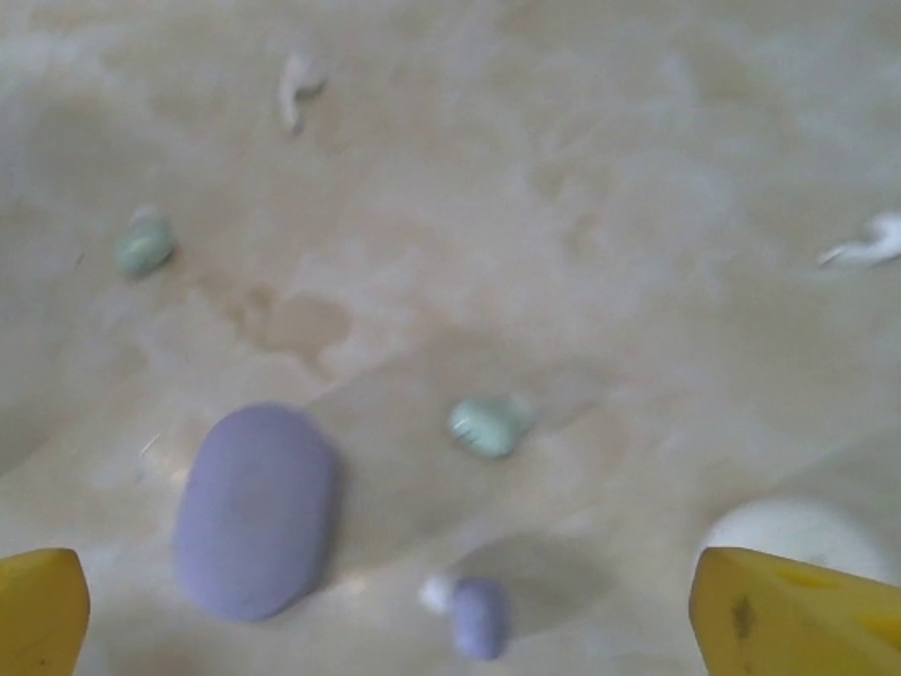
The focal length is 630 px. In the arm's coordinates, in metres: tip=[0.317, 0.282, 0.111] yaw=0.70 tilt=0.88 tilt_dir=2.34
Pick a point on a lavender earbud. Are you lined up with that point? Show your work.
Lavender earbud: at (477, 618)
Where the gripper would land if it went straight down: (423, 594)
Offset right in the image ≈ 0.015 m
Offset up in the image ≈ -0.006 m
Image right, in the arm's axes = (cos(yaw), sin(yaw)) = (cos(0.70), sin(0.70)) = (0.765, 0.644)
Image up, in the arm's axes = (-sin(yaw), cos(yaw)) = (-0.644, 0.765)
Move = offset right × image right + offset up × image up = 0.015 × (0.765, 0.644) + (-0.006) × (-0.644, 0.765) = (0.015, 0.005) m
Target = tip + move = (0.317, 0.282) + (0.015, 0.005) = (0.332, 0.287) m
Length of the move = √(0.015² + 0.005²) = 0.016 m
Lined up (within 0.02 m)? 0.016 < 0.02, so yes
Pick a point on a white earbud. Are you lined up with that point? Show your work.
White earbud: at (300, 87)
Where the gripper would land if it went straight down: (423, 594)
Offset right in the image ≈ -0.045 m
Offset up in the image ≈ 0.191 m
Image right, in the arm's axes = (cos(yaw), sin(yaw)) = (cos(0.70), sin(0.70)) = (0.765, 0.644)
Image up, in the arm's axes = (-sin(yaw), cos(yaw)) = (-0.644, 0.765)
Move = offset right × image right + offset up × image up = -0.045 × (0.765, 0.644) + 0.191 × (-0.644, 0.765) = (-0.157, 0.117) m
Target = tip + move = (0.317, 0.282) + (-0.157, 0.117) = (0.160, 0.399) m
Length of the move = √((-0.157)² + 0.117²) = 0.196 m
Lined up (within 0.02 m)? 0.196 ≥ 0.02, so no
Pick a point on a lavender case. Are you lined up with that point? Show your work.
Lavender case: at (258, 509)
Where the gripper would land if it went straight down: (423, 594)
Offset right in the image ≈ -0.044 m
Offset up in the image ≈ 0.022 m
Image right, in the arm's axes = (cos(yaw), sin(yaw)) = (cos(0.70), sin(0.70)) = (0.765, 0.644)
Image up, in the arm's axes = (-sin(yaw), cos(yaw)) = (-0.644, 0.765)
Move = offset right × image right + offset up × image up = -0.044 × (0.765, 0.644) + 0.022 × (-0.644, 0.765) = (-0.048, -0.012) m
Target = tip + move = (0.317, 0.282) + (-0.048, -0.012) = (0.269, 0.270) m
Length of the move = √((-0.048)² + (-0.012)²) = 0.049 m
Lined up (within 0.02 m)? 0.049 ≥ 0.02, so no
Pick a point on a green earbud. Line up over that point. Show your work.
Green earbud: at (485, 425)
Where the gripper would land if it went straight down: (423, 594)
Offset right in the image ≈ 0.020 m
Offset up in the image ≈ 0.047 m
Image right, in the arm's axes = (cos(yaw), sin(yaw)) = (cos(0.70), sin(0.70)) = (0.765, 0.644)
Image up, in the arm's axes = (-sin(yaw), cos(yaw)) = (-0.644, 0.765)
Move = offset right × image right + offset up × image up = 0.020 × (0.765, 0.644) + 0.047 × (-0.644, 0.765) = (-0.015, 0.049) m
Target = tip + move = (0.317, 0.282) + (-0.015, 0.049) = (0.302, 0.331) m
Length of the move = √((-0.015)² + 0.049²) = 0.051 m
Lined up before moving (within 0.02 m)? 0.051 ≥ 0.02, so no
